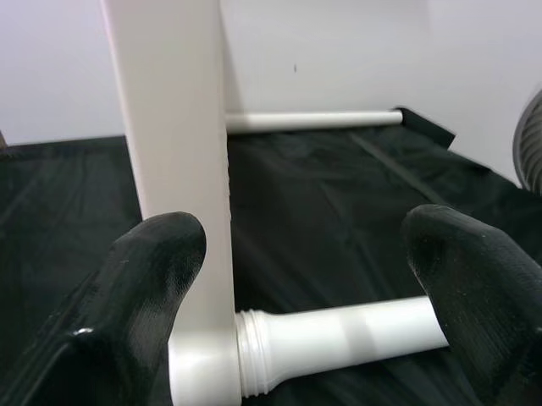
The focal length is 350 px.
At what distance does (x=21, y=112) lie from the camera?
0.504m

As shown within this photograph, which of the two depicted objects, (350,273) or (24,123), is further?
(24,123)

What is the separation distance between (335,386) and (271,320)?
0.176ft

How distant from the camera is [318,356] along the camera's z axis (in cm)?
20.6

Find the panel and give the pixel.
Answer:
(173, 127)

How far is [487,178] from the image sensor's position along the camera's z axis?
45.3 cm

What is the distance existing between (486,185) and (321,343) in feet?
1.144

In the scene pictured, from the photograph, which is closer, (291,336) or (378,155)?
(291,336)

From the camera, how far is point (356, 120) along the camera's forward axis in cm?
57.6

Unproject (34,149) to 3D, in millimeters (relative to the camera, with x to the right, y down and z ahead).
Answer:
(-365, -80, 520)

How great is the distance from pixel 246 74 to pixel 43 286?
1.323 feet

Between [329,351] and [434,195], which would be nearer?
[329,351]

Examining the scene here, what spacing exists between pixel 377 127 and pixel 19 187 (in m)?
0.538

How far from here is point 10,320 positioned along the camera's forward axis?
0.240m

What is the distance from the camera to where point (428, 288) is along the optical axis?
89mm

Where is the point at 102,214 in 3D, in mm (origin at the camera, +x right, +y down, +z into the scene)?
(-187, 14, 375)

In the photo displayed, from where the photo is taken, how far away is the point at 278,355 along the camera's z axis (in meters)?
0.200

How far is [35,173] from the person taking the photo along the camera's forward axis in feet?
1.572
